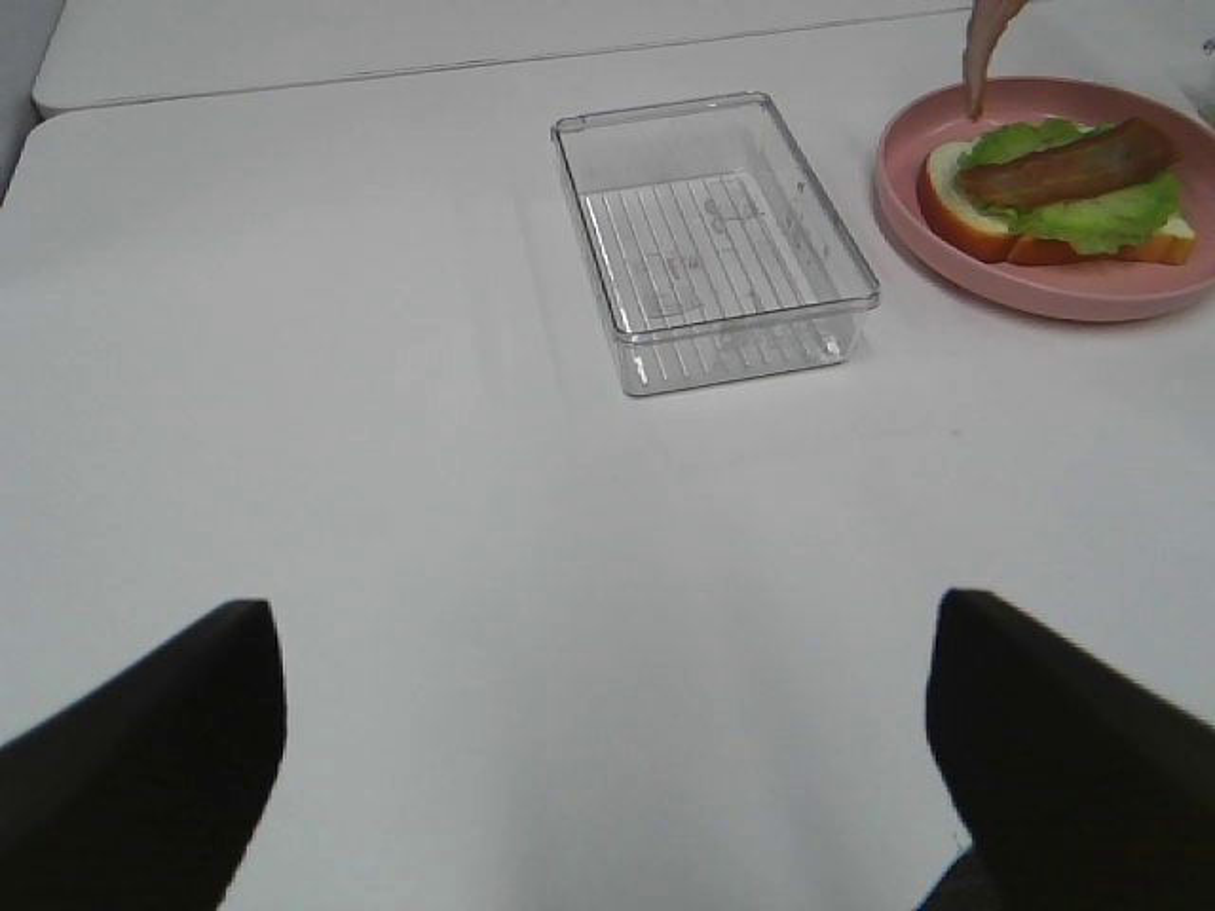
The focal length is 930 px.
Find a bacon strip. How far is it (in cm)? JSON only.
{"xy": [1121, 156], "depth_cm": 51.8}
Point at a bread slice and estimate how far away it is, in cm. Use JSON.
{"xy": [980, 236], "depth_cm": 52.2}
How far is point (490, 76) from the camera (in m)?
0.678
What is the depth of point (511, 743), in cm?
36.0
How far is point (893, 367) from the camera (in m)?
0.487
